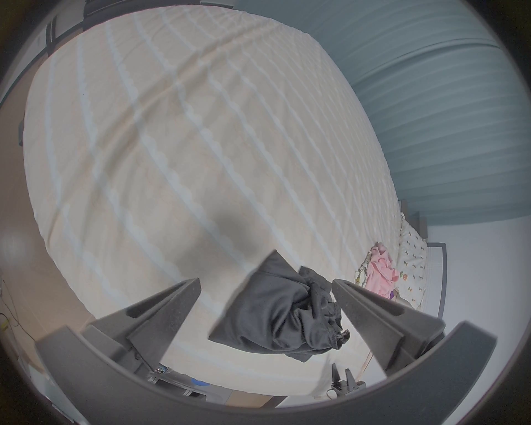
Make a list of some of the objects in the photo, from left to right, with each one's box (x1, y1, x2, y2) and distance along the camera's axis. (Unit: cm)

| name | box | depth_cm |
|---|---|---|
| black drawstring bag | [209, 250, 350, 362] | 18.7 |
| pink cloth | [365, 243, 399, 298] | 38.4 |

